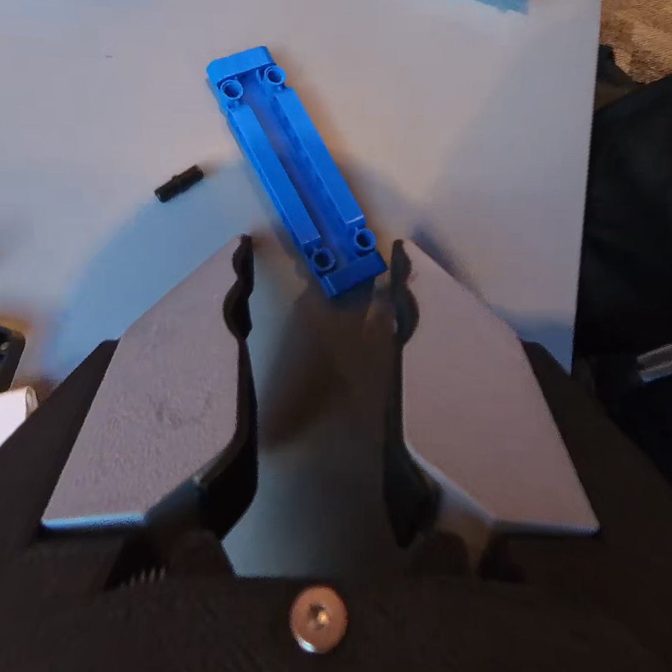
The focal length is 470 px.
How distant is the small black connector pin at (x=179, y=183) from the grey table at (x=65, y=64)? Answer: 5.6 cm
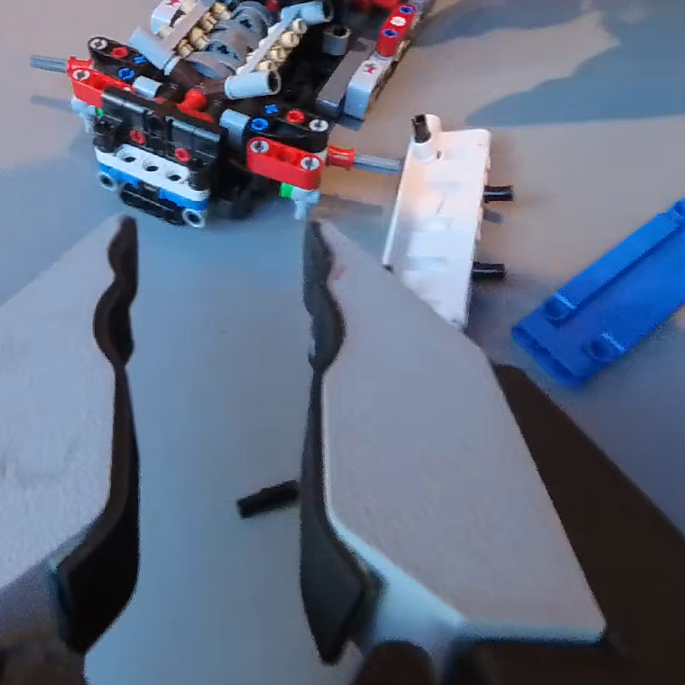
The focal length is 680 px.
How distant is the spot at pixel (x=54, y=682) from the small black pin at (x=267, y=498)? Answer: 11.4 cm
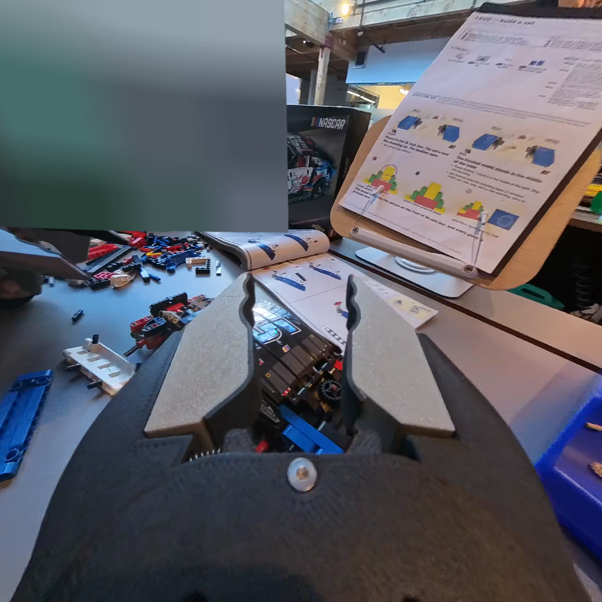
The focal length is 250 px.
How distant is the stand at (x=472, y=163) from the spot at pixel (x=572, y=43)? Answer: 22.5 cm
